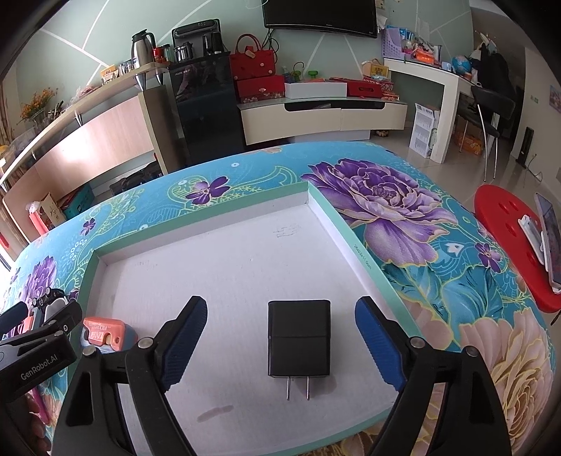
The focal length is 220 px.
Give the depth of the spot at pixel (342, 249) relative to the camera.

Approx. 20.0 centimeters.

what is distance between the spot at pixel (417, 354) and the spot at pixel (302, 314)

Approx. 8.1 centimeters.

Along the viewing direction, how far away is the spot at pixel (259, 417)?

Approx. 10.9 centimeters.

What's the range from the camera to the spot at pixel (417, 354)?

Approx. 6.1 centimeters.

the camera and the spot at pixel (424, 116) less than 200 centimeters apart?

Yes.

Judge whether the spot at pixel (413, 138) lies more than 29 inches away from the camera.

Yes.

